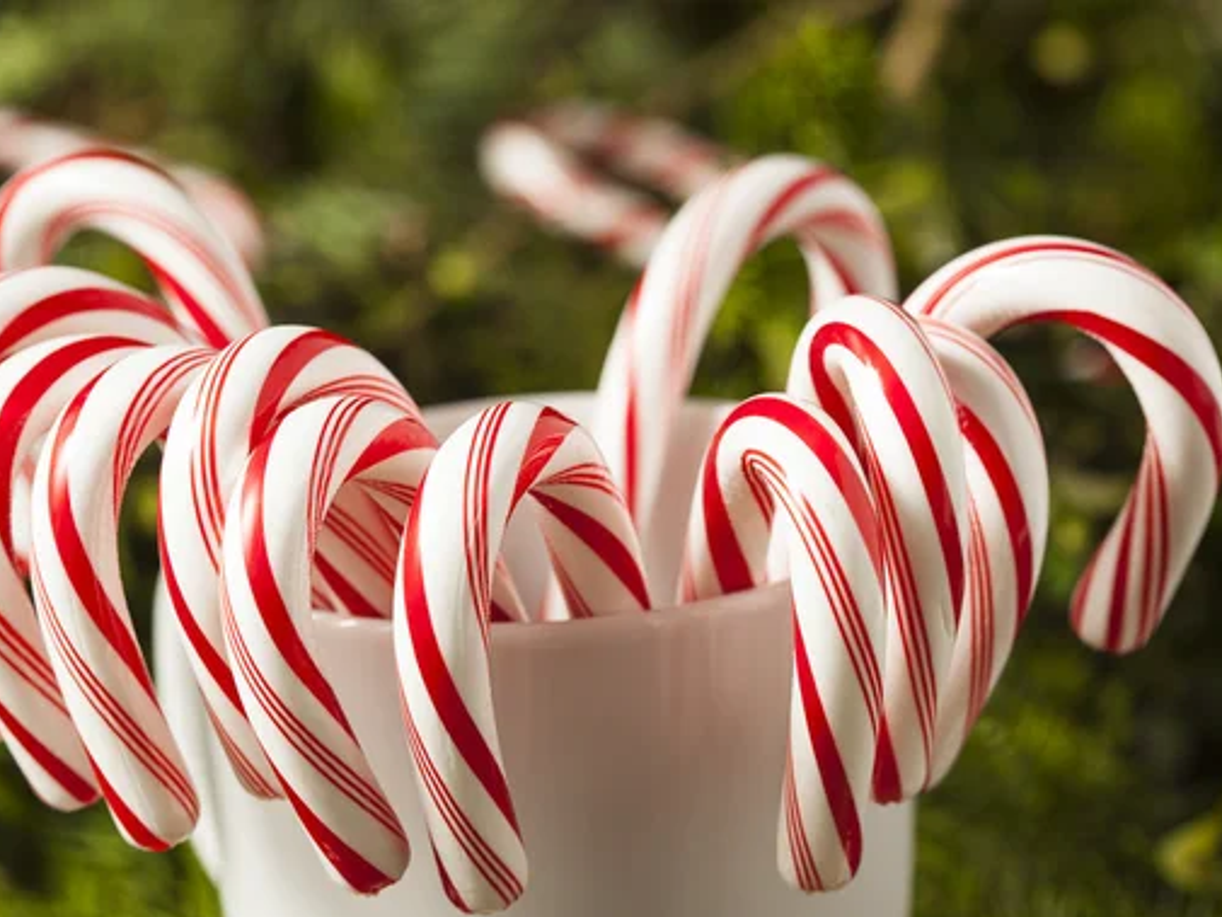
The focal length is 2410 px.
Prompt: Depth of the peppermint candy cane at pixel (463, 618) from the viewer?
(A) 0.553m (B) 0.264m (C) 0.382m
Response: B

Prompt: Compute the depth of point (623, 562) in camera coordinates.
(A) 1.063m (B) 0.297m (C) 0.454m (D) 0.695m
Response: B

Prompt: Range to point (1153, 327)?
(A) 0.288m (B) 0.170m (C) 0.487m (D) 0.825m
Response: A

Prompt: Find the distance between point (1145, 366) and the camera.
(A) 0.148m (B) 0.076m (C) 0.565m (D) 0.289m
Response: D

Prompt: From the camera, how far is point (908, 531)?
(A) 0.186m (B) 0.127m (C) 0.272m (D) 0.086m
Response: C

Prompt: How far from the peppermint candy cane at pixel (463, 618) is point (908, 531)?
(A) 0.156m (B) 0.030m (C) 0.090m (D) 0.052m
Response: D

